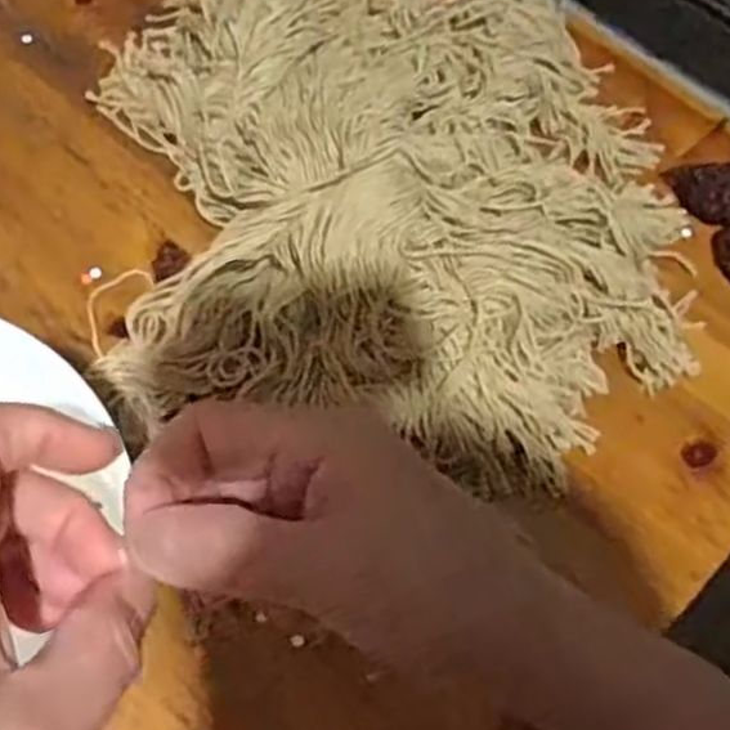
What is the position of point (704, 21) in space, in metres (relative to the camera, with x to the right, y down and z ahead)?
(0.553, -0.560, 1.586)

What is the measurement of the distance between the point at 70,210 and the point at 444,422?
0.22m

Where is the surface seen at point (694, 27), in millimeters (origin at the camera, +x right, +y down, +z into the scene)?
(543, -557, 1606)

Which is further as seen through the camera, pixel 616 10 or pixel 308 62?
pixel 616 10

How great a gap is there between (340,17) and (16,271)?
0.21 metres

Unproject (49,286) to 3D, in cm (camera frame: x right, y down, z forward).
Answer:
(-15.3, -3.8, 45.4)

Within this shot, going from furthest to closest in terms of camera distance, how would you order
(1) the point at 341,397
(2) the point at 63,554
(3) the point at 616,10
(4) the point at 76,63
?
(3) the point at 616,10
(4) the point at 76,63
(1) the point at 341,397
(2) the point at 63,554

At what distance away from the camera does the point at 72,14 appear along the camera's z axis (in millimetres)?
544

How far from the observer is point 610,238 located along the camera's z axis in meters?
0.45

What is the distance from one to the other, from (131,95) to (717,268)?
0.32 metres

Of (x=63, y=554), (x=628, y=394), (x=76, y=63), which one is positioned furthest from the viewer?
(x=76, y=63)

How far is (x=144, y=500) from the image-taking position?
248mm

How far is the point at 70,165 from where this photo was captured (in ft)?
1.60

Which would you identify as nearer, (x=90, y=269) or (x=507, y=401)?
(x=507, y=401)

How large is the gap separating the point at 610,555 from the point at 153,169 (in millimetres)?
293

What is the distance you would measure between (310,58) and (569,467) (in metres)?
0.24

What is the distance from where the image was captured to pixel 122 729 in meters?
0.36

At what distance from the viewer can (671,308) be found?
1.538 ft

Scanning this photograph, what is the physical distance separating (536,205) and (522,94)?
0.272 ft

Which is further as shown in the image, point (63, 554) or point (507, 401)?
point (507, 401)

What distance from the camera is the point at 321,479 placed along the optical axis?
0.25m

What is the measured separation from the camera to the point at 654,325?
18.08 inches

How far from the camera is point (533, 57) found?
0.52 m
